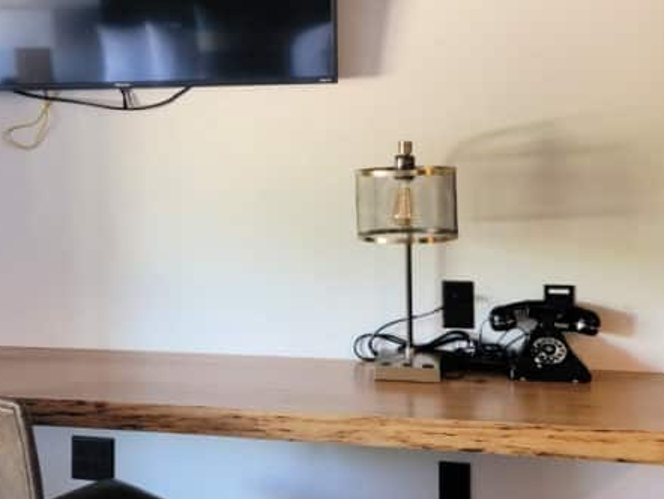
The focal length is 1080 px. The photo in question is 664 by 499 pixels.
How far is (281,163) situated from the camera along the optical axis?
105 inches

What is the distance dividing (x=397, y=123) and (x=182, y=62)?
54 cm

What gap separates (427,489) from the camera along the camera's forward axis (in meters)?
2.71

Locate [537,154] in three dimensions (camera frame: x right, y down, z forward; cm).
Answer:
(47, -23, 261)

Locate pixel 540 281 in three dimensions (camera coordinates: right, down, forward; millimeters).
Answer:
(476, 72, 2634)

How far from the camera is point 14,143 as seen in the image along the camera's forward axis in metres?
2.75

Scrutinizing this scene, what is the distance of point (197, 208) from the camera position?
8.89 ft

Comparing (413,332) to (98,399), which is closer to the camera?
(98,399)

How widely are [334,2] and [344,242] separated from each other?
1.90ft

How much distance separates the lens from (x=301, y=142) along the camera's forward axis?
267 cm

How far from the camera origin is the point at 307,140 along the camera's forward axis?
2.66m

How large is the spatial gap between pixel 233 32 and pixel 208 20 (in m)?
0.07

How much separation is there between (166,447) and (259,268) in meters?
0.53

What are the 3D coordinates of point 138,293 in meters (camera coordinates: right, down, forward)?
(-0.50, 0.11, 2.75)

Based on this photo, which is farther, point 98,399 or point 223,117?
point 223,117

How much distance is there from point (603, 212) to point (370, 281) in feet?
1.82

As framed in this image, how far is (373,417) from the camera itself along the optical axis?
215cm

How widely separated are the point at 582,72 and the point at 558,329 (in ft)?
1.94

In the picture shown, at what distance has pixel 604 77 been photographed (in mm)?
2584

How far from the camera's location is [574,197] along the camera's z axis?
2613 mm
